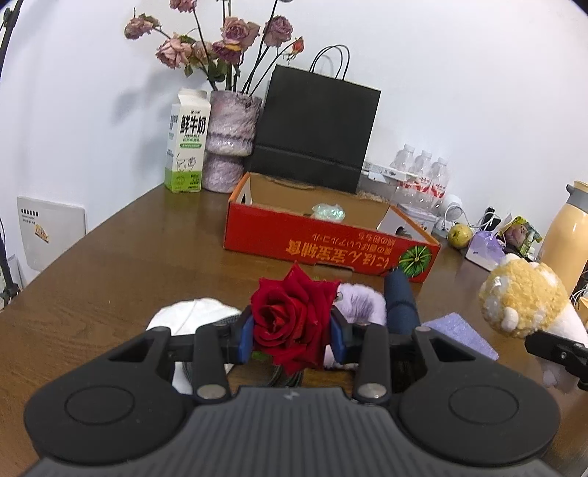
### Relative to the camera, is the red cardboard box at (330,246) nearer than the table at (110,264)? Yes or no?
No.

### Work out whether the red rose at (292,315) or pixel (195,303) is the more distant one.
pixel (195,303)

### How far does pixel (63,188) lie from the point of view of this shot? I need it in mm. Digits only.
694

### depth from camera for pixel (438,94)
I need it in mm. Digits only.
645

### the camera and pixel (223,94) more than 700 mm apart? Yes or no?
No.

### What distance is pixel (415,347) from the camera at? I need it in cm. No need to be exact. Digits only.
9

